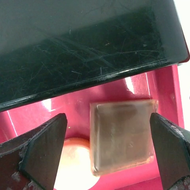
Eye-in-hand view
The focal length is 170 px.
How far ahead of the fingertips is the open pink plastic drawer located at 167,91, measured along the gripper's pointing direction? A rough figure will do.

About 2 centimeters, forward only.

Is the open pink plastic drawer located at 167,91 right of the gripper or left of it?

I'm going with right.

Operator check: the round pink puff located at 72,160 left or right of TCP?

left

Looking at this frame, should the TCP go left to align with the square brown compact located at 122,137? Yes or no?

No.

